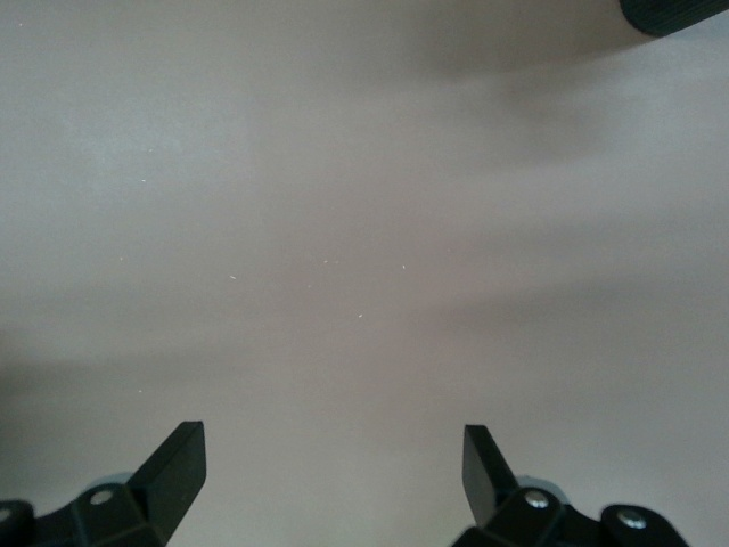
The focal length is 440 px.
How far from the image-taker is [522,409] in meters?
0.56

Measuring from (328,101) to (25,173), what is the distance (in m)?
0.35

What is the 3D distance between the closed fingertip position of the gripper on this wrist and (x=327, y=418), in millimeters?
416

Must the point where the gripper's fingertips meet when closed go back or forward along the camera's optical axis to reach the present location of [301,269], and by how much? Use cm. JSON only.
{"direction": "forward", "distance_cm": 35.1}

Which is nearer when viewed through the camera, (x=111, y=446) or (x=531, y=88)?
(x=531, y=88)

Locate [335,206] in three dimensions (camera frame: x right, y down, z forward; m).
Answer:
(-0.036, -0.077, 0.498)

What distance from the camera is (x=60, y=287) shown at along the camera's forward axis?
0.52m

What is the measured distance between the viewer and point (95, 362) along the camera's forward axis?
21.24 inches

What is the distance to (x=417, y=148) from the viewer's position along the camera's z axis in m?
0.48

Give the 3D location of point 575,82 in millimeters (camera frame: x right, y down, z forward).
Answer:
(224, -207, 469)

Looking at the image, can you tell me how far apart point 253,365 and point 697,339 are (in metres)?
0.55

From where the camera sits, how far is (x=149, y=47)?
458 mm

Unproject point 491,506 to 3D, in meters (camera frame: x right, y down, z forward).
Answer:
(0.033, 0.062, 0.117)

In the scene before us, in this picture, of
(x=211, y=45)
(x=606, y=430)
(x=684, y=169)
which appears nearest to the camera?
(x=211, y=45)

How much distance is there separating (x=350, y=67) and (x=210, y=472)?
528 millimetres

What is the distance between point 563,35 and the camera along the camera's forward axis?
0.46 metres

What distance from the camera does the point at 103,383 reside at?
546 mm

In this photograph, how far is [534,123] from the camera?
478 mm

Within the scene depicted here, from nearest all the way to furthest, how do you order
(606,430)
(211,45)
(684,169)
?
(211,45) → (684,169) → (606,430)

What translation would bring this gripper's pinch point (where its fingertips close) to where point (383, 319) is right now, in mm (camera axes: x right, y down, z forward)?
(30, -7, 365)

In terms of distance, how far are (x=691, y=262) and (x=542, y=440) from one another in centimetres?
28.2

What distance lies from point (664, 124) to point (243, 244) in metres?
0.49

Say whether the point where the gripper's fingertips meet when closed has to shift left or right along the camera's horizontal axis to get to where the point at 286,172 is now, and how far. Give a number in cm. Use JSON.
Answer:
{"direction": "left", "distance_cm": 7.9}

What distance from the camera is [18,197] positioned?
0.49 meters

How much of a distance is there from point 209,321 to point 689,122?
591mm

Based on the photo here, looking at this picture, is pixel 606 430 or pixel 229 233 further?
pixel 606 430
